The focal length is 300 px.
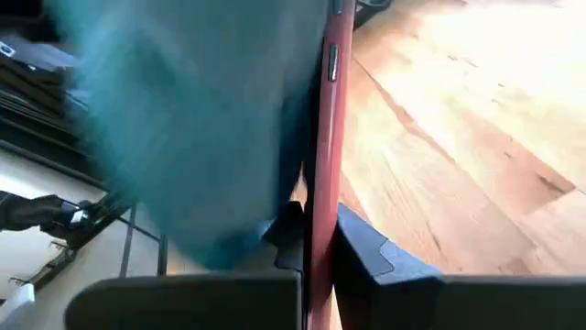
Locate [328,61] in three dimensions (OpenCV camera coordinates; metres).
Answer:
(0.009, -0.028, 0.080)

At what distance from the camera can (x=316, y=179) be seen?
83 mm

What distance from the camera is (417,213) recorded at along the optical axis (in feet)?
0.807

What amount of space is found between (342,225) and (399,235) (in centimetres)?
18.1

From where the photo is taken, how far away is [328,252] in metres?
0.084

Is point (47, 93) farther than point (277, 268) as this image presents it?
Yes

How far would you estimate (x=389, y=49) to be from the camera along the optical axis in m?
0.375

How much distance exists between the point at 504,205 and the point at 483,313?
0.217 m

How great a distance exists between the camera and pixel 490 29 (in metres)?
0.302

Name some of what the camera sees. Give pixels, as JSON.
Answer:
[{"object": "cloth", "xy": [183, 119]}]

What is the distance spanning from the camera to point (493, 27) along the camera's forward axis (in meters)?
0.301

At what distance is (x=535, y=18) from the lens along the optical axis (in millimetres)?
280

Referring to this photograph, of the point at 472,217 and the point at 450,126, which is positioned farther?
the point at 450,126

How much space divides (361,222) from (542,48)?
11.44 inches

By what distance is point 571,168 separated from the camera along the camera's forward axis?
201mm

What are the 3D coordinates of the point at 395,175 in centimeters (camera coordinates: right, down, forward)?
(9.4, 0.8, 27.7)

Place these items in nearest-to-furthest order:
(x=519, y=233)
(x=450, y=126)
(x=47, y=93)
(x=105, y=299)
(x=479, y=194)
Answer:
1. (x=105, y=299)
2. (x=519, y=233)
3. (x=479, y=194)
4. (x=450, y=126)
5. (x=47, y=93)

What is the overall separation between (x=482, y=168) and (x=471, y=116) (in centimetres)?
5.5
